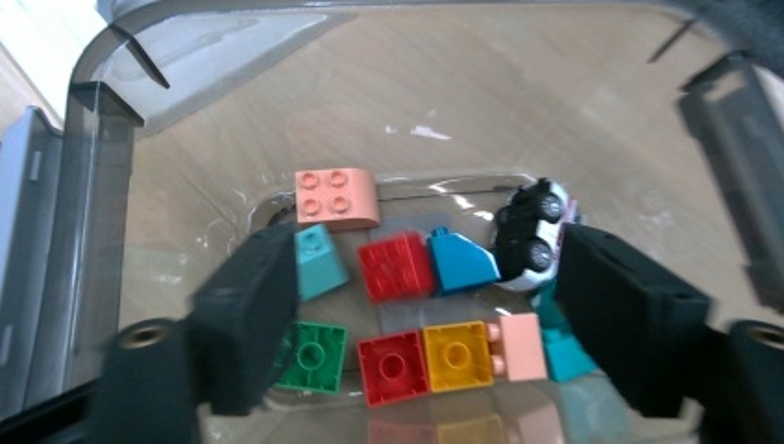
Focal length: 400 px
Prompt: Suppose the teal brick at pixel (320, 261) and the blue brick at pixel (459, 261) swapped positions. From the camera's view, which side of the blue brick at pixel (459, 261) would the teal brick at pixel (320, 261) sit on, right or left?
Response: right

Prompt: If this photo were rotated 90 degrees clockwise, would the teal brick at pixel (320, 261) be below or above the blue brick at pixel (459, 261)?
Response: above

